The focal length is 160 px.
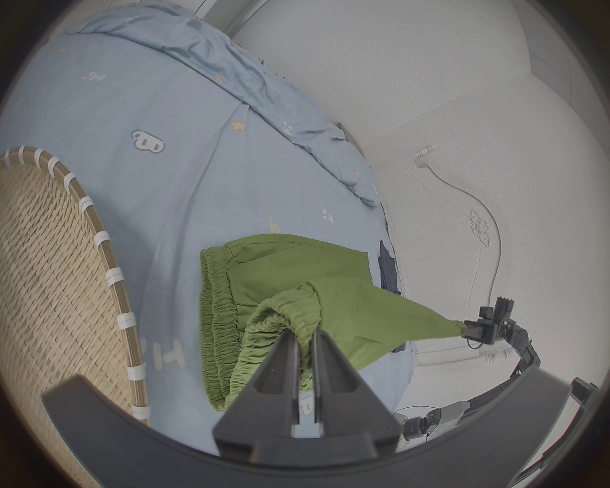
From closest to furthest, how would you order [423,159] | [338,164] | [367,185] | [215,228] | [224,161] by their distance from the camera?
[215,228]
[224,161]
[338,164]
[367,185]
[423,159]

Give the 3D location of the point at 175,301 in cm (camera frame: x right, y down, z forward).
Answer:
(-12.9, 5.8, 13.4)

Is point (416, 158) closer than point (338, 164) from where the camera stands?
No

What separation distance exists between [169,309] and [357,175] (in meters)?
0.742

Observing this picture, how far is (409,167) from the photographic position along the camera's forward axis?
104.7 centimetres

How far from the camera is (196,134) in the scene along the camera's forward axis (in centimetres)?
20.5

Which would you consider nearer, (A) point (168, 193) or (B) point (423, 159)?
(A) point (168, 193)

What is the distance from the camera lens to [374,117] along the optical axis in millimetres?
1212

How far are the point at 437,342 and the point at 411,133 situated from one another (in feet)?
5.201

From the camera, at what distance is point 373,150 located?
1.418 meters

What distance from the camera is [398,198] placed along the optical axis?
1055mm

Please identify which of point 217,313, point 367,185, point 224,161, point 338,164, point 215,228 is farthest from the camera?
point 367,185

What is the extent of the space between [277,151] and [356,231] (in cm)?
36.7

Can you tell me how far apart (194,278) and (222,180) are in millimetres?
148

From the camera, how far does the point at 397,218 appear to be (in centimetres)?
103.3

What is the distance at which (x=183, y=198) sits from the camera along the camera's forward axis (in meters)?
0.172

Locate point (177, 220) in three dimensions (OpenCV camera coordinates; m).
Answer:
(-0.146, -0.027, 0.160)

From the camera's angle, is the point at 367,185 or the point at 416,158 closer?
the point at 367,185

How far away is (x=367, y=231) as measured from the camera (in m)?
0.674

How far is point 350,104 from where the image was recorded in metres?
1.123

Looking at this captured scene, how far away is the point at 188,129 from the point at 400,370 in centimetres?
98.0

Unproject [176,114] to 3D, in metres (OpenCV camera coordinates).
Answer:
(-0.210, -0.213, 0.182)

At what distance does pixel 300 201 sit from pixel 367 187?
524 mm
